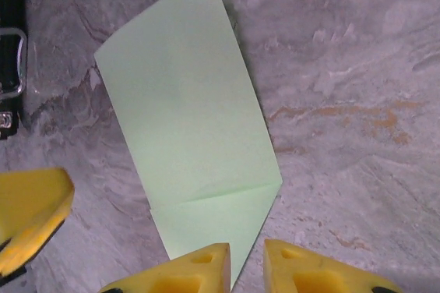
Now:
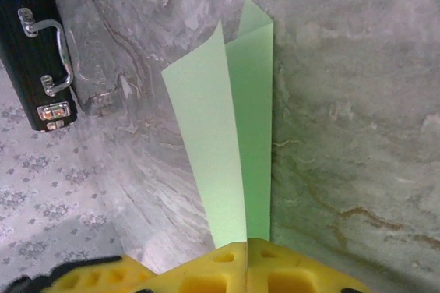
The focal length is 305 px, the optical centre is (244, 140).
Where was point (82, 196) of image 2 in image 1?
out of view
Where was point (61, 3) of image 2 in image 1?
[33, 14]
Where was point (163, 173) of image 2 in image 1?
[119, 155]
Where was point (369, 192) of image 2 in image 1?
[287, 94]
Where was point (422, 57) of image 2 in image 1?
[311, 0]
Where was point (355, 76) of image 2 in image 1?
[279, 19]
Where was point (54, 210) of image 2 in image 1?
out of view
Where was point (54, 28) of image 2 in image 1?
[19, 36]
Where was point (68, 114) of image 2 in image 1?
[8, 125]
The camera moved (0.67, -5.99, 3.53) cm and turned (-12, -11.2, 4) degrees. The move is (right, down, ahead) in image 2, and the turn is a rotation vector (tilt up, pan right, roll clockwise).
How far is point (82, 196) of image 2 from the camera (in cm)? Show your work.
Same point in image 1: out of view, so can't triangulate
Depth by eye ~ 70.6 cm
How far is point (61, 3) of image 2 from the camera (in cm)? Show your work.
Same point in image 1: (33, 14)
Lens distortion: small
Without the rotation = (33, 14) rotated by (12, 11.2, -4) degrees = (85, -35)
Parallax in y = -35 - 3 = -38 px
Pixels from centre = -35 - 140 = -175 px
Depth = (focal length * move down - pixels from centre * move ahead) / parallax = (305 * (-5.99) - (-175) * 3.53) / (-38) = (-1826.95 - (-617.75)) / (-38) = -1209.2 / (-38) = 31.8 cm
